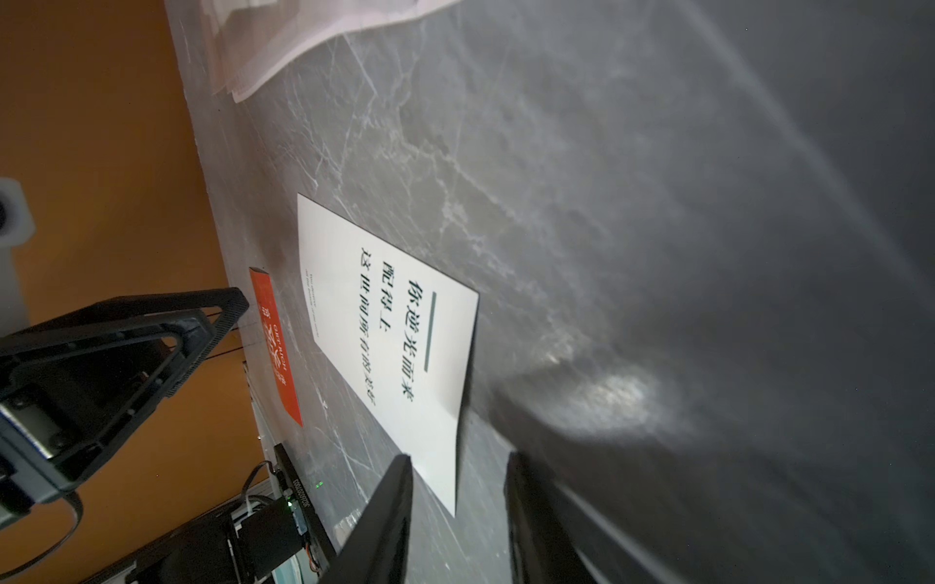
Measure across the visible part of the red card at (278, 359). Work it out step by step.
Physical size ≈ 14.7 cm
Endpoints: (258, 269), (292, 417)
Size in pixels = √((292 - 258)² + (417 - 269)²) = 152 px
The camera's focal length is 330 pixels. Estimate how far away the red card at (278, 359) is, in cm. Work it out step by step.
Depth = focal length × physical size / size in pixels = 330 × 14.7 / 152 = 31.9 cm
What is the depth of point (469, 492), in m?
0.119
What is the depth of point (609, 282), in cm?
6.4
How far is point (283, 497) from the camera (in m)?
0.416
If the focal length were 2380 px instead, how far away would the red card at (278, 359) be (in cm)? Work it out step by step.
Depth = focal length × physical size / size in pixels = 2380 × 14.7 / 152 = 230.2 cm
